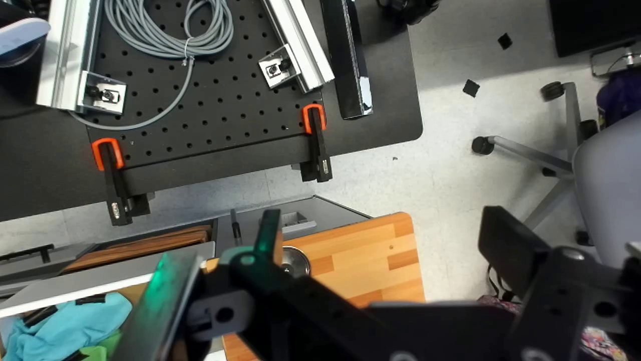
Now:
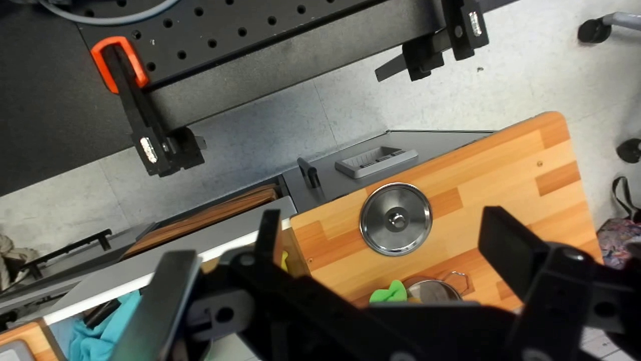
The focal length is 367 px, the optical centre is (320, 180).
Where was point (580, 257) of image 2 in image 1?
on the gripper
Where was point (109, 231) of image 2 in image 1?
[52, 246]
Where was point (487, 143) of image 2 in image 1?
[356, 227]
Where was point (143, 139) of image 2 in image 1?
[113, 203]
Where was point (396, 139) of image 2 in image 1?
[317, 205]
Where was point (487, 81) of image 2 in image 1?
[399, 169]
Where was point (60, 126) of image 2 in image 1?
[58, 182]
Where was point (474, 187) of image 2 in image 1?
[343, 257]
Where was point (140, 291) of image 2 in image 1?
[75, 301]
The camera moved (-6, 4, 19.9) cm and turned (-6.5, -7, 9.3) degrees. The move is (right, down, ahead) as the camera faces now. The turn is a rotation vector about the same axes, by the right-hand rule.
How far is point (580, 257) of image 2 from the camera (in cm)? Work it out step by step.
Same point in image 1: it moves with the camera, so can't triangulate
Depth: about 10.8 cm
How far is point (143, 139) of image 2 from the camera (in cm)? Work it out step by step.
Same point in image 1: (113, 203)
Lens distortion: small
Corrected for the turn = (113, 203) rotated by (6.5, 7, -9.3) degrees = (172, 189)
Shift in y = 189 - 139 = 50 px
Pixels from centre = 189 - 180 = 9 px
Depth = (focal length * move down - pixels from centre * move ahead) / shift = (367 * 4 - 9 * 19.9) / 50 = (1468 - 179.1) / 50 = 1288.9 / 50 = 25.8 cm
